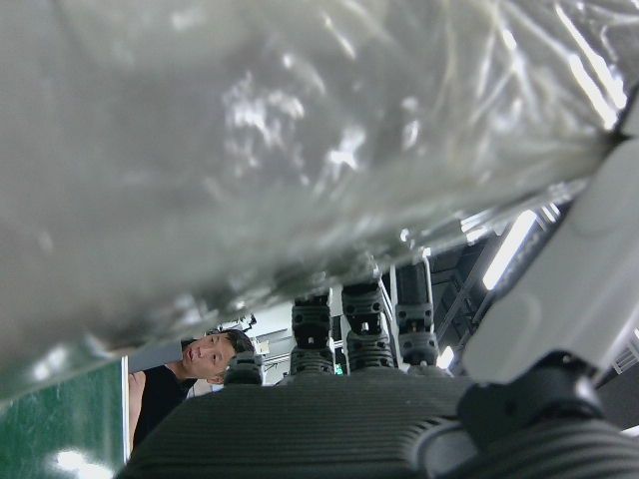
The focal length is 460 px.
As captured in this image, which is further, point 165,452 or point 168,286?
point 168,286

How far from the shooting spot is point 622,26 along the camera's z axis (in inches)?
4.79

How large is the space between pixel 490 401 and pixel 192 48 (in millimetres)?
101

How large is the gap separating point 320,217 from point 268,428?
1.97 inches

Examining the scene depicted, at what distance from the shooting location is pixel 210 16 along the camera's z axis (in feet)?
0.362

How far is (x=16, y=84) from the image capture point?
0.105 meters

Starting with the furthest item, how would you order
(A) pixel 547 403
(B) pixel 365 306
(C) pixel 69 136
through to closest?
1. (B) pixel 365 306
2. (C) pixel 69 136
3. (A) pixel 547 403

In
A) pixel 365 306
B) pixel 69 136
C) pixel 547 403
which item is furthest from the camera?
pixel 365 306

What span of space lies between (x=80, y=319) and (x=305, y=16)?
9.3cm

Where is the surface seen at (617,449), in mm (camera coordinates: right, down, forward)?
(43, 30, 67)

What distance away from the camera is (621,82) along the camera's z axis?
11.5cm

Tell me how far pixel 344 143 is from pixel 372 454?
0.067 meters

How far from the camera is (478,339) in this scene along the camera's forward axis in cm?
8.2

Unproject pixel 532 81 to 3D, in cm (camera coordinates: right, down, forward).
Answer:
(5.2, -4.0, 11.3)

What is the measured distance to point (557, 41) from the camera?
0.115m

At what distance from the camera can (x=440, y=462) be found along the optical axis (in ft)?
0.255

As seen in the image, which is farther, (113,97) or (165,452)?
(113,97)

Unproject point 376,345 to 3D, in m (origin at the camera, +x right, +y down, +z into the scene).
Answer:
(0.024, 0.044, 0.197)

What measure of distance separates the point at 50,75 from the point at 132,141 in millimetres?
24

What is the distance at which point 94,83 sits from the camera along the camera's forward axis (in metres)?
0.110

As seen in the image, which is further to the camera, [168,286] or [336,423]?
[168,286]

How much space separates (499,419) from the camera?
7.4 centimetres
